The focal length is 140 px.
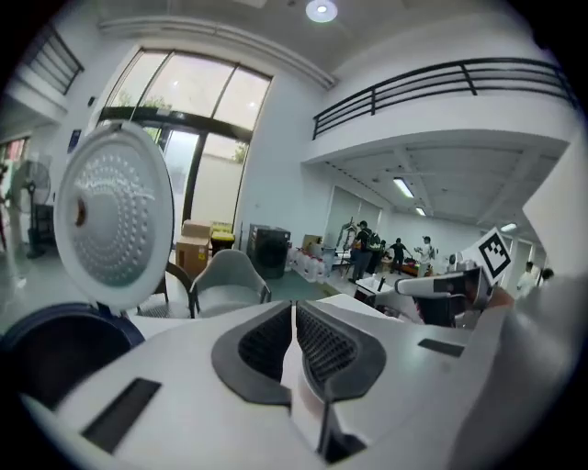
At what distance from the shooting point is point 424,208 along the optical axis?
14.298 feet

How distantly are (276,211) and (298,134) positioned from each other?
227.7 cm

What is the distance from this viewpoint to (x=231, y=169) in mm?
3139

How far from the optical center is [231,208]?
10.895ft

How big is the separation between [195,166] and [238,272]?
3.033 meters

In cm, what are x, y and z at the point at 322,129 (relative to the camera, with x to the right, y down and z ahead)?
(76.5, -277.0, 322.4)

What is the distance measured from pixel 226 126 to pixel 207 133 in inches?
20.15

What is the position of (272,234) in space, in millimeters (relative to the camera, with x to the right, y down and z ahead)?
(-408, 32, 2569)

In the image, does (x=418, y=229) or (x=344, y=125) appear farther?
(x=418, y=229)

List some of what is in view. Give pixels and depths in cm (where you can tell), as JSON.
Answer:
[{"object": "rice cooker", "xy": [54, 343]}, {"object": "grey chair", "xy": [224, 280], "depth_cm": 111.3}]

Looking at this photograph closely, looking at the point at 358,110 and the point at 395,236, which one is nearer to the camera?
the point at 358,110

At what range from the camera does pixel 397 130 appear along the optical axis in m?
1.436

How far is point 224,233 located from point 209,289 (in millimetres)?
2184

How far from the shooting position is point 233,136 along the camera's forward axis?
2940mm

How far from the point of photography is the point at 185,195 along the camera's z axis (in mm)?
2708

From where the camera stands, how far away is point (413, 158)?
217.8 cm

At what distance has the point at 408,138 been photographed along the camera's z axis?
1.388m

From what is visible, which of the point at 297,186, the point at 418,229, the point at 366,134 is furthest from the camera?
the point at 418,229
